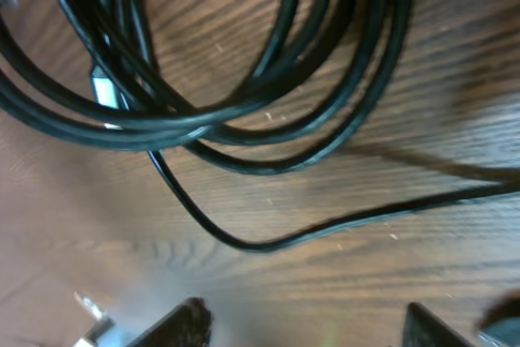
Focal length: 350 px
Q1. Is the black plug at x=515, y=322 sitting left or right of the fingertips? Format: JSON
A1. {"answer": "right"}

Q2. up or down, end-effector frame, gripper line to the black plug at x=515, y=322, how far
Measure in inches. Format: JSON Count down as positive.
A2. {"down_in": 1.6}

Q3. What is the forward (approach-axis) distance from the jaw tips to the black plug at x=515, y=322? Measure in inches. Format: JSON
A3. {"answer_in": 1.5}

